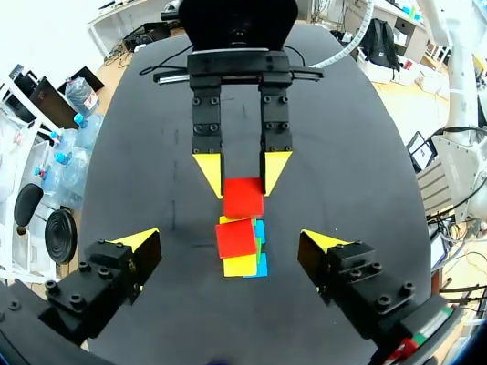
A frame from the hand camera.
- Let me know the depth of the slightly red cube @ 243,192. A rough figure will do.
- About 15 cm
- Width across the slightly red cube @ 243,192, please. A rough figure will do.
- About 3 cm
